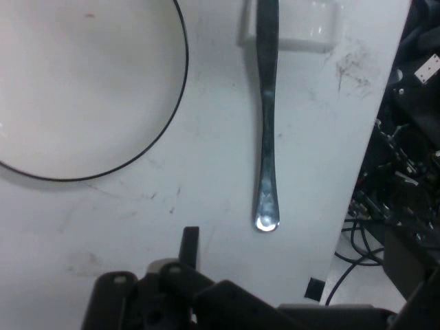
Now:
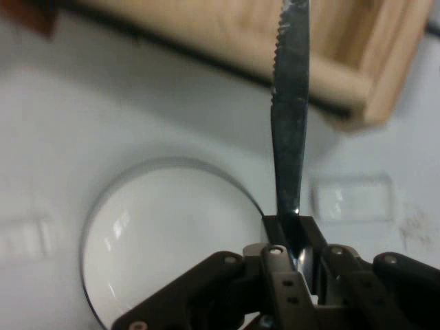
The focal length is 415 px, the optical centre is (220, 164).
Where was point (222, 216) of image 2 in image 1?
[134, 18]
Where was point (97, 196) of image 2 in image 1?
out of view
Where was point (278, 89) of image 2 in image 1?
moved
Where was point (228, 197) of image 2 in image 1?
out of view
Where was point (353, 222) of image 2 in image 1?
[288, 49]
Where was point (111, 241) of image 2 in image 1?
out of view
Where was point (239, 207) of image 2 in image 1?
[156, 9]
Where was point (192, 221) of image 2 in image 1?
[95, 18]
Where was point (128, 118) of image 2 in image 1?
out of view
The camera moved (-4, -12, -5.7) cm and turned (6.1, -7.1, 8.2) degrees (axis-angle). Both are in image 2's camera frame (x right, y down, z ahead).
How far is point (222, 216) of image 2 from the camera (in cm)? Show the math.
Match in image 1: (134, 18)
Lens distortion: small
Without the rotation = (134, 18) rotated by (-6.1, 7.1, -8.2) degrees = (172, 78)
Disparity in y = 78 - 216 = -138 px
Pixels from centre = 78 - 164 = -86 px
Depth = (focal length × move down - pixels from centre × move ahead) / disparity = (415 × (-12) - (-86) × (-5.7)) / (-138) = (-4980 - 490.2) / (-138) = -5470.2 / (-138) = 39.6 cm
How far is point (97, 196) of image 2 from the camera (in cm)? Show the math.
Match in image 1: out of view, so can't triangulate
Depth by eye ≈ 40.5 cm
